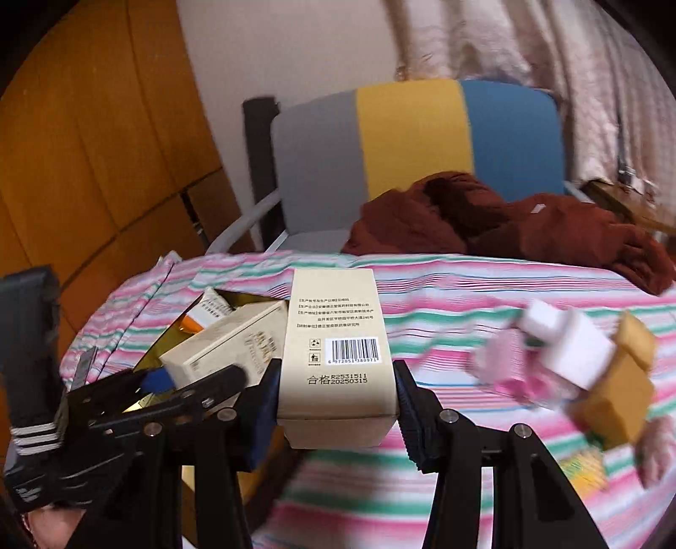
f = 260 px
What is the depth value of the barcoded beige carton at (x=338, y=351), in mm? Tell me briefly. The barcoded beige carton at (x=338, y=351) sits about 116 mm away.
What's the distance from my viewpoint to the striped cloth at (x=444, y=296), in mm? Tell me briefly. It's about 329 mm away.
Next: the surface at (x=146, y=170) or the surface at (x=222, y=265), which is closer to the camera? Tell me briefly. The surface at (x=222, y=265).
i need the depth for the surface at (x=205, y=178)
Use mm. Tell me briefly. About 1163 mm.
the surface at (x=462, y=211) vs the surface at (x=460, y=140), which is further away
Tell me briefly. Looks like the surface at (x=460, y=140).
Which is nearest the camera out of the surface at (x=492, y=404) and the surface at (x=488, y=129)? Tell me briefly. The closer one is the surface at (x=492, y=404).
